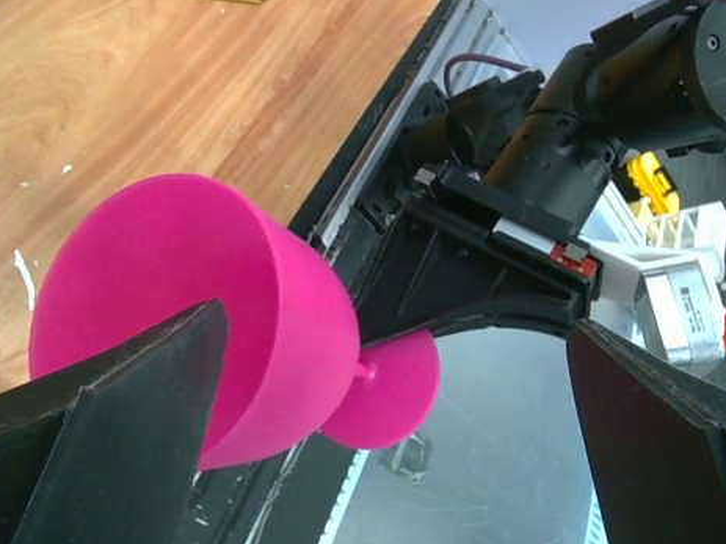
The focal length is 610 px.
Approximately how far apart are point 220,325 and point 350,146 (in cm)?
42.5

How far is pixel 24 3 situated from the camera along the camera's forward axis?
37.3cm

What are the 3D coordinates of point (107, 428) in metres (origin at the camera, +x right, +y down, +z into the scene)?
(-0.037, 0.022, 0.091)

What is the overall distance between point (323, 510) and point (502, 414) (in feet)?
0.795

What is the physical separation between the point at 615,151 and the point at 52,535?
29.1cm

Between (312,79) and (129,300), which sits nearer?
(129,300)

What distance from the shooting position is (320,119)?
528 millimetres

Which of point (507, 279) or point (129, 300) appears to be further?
point (507, 279)

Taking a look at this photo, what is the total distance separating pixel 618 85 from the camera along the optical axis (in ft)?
0.865

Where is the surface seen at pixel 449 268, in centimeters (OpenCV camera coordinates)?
(4.2, -0.2, 29.9)

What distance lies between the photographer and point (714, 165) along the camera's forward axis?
422.7 cm

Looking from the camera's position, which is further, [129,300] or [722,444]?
[129,300]

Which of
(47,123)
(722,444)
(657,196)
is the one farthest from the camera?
(657,196)

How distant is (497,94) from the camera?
0.480 meters

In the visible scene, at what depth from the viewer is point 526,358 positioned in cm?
67.0

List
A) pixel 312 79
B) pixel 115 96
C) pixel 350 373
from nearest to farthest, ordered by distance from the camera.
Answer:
1. pixel 350 373
2. pixel 115 96
3. pixel 312 79

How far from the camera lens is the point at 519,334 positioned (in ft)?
2.201

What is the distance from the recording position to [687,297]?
248mm

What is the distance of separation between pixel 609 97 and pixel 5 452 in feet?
0.890

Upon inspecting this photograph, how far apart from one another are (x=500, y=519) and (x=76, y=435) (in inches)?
22.52

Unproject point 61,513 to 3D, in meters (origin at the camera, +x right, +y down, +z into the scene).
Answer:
(-0.038, 0.030, 0.080)

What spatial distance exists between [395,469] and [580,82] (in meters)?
0.341

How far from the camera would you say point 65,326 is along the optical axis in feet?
0.600
